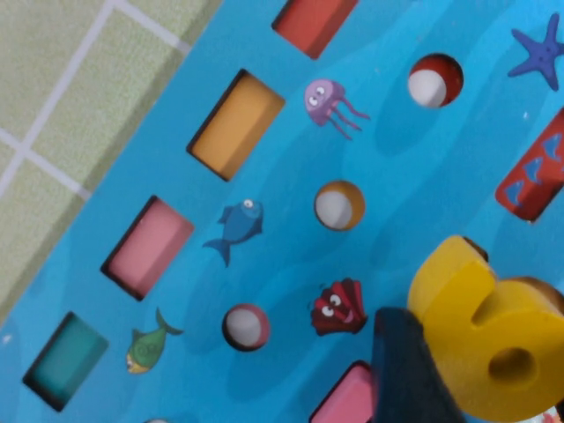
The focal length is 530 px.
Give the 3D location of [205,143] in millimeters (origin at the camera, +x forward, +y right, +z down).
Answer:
(136, -20, -18)

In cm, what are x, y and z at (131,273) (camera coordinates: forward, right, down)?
(14.0, -4.0, 1.5)

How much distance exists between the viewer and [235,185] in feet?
0.43

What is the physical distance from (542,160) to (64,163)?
120 mm

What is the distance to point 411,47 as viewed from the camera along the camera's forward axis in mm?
124

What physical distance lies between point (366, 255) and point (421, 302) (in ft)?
0.07

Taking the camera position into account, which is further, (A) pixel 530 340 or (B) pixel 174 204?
(B) pixel 174 204

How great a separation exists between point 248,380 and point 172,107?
0.07 metres

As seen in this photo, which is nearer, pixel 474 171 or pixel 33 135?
pixel 474 171

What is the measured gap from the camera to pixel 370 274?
12.8 centimetres

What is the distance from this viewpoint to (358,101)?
126 mm

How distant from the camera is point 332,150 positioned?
12.8cm

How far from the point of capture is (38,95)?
144 mm

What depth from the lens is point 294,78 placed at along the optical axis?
128 millimetres

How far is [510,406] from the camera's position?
0.11m

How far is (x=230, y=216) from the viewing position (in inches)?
5.19

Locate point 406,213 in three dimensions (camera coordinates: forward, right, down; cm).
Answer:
(12.6, 2.9, 0.0)

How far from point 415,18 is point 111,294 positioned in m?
0.10

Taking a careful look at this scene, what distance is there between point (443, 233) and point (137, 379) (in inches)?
3.32

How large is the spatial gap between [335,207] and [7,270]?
0.09m

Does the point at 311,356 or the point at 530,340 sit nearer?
the point at 530,340
